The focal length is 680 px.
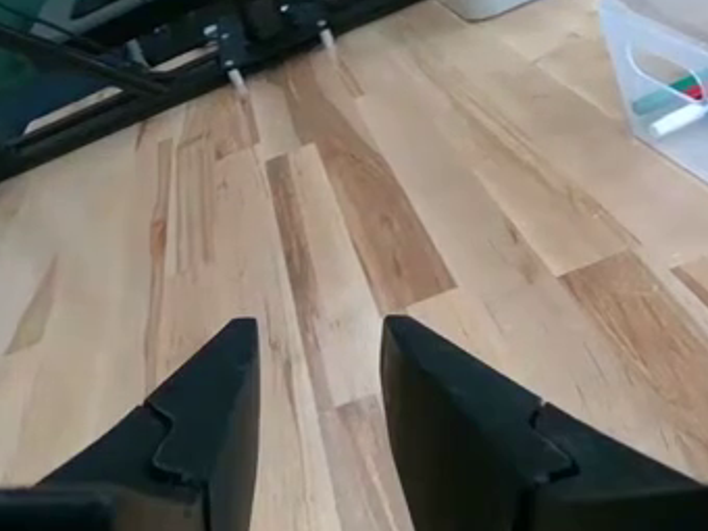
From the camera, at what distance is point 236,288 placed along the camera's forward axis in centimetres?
42.9

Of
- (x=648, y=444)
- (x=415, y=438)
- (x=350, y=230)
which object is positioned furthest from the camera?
(x=350, y=230)

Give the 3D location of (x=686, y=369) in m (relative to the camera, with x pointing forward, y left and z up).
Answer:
(0.291, -0.131, -0.041)

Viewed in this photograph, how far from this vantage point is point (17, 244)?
59.2cm

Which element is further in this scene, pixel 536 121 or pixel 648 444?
pixel 536 121

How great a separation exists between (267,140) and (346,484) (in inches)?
14.32

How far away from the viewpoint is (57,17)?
1.03 meters

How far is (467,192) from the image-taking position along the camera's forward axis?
43.1 centimetres

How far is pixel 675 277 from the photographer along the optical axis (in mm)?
328

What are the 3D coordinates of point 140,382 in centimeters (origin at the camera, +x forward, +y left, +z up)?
(38.8, 12.6, -6.9)

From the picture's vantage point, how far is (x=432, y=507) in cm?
8.6

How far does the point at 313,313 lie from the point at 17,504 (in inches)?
13.97

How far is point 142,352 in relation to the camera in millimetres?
409

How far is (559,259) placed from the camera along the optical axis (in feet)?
1.19

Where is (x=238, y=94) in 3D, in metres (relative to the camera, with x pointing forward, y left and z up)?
(0.698, 0.124, 0.182)

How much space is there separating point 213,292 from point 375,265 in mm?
109

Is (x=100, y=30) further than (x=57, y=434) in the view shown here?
Yes

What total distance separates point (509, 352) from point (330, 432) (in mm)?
90

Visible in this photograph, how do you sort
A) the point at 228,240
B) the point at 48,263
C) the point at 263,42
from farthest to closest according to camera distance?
the point at 263,42 → the point at 48,263 → the point at 228,240

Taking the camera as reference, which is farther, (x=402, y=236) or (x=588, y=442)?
(x=402, y=236)

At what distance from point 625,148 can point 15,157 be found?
2.106 ft

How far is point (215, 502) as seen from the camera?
65 mm

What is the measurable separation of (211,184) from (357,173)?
137 millimetres
